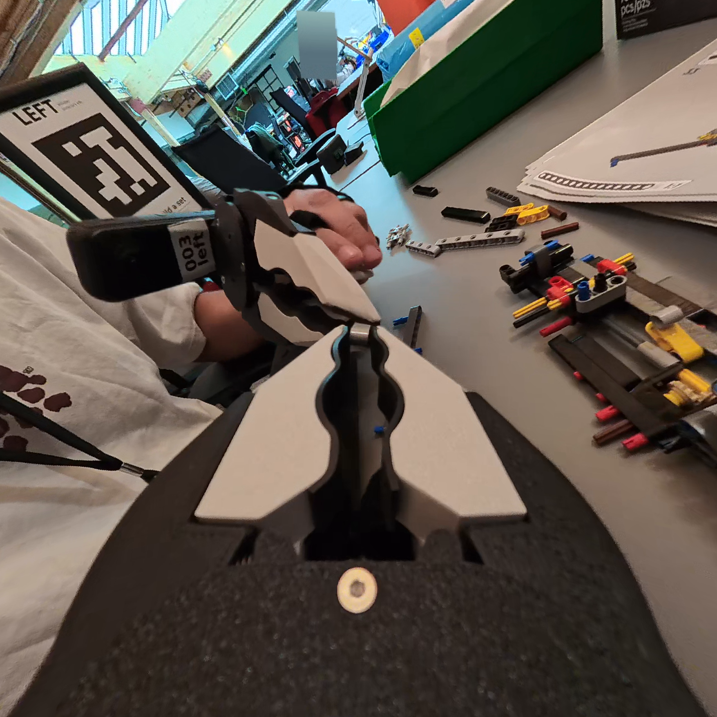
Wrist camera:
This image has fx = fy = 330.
camera-to-point at <98, 13> distance - 4335 millimetres.
distance camera to the point at <659, 387> - 139 millimetres.
the point at <79, 532> distance to camera - 211 millimetres.
the point at <137, 459> → the point at <82, 473> length - 45 millimetres.
depth of the point at <496, 375> - 196 millimetres.
distance camera to the point at <82, 473> - 241 millimetres.
estimated depth of the point at <670, 286> - 162 millimetres.
depth to the point at <137, 459> - 285 millimetres.
